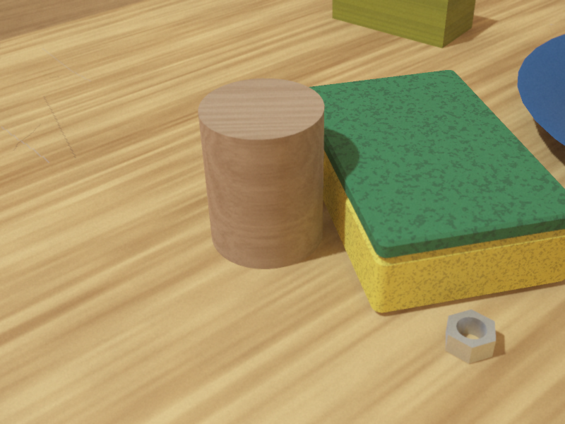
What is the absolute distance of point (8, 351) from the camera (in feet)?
0.663

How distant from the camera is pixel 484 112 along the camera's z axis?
0.815 feet

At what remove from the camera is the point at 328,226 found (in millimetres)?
245

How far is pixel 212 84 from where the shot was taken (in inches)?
13.12

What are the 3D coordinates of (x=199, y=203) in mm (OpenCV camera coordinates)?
(-30, -3, 257)

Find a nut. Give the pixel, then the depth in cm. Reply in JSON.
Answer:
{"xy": [472, 327], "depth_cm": 20.1}

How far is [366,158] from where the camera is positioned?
22.6 cm

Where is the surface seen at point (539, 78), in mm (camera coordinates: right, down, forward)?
(109, -57, 297)

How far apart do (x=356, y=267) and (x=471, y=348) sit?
46 mm

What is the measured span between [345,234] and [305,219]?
0.051 feet

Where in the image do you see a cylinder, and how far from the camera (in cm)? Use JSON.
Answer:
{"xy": [263, 170], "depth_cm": 20.4}

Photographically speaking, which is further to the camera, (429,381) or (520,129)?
(520,129)

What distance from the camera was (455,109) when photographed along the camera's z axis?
0.823 feet

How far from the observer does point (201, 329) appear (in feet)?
0.679

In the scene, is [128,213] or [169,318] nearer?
[169,318]

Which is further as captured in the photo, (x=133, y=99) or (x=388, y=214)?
(x=133, y=99)

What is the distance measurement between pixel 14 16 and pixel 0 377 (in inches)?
82.92

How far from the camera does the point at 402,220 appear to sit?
20.0 cm

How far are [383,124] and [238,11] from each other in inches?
7.62
